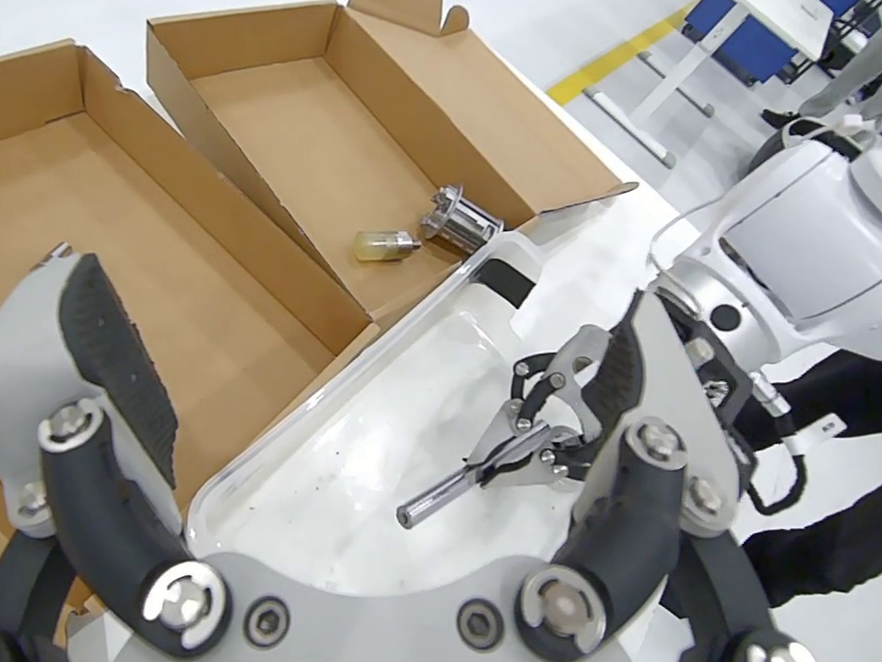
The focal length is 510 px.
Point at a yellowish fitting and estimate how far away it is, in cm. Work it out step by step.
Pixel: (369, 243)
Endpoints: (353, 246), (420, 246)
Size in pixels = 420 - 353 = 67 px
Real size ≈ 5.9 cm
Depth = focal length × real size / size in pixels = 510 × 5.9 / 67 = 44.9 cm
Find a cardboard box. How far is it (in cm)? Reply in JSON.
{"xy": [331, 111], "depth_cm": 53.0}
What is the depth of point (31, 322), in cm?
8.0
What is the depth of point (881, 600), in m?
1.38
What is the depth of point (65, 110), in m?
0.40
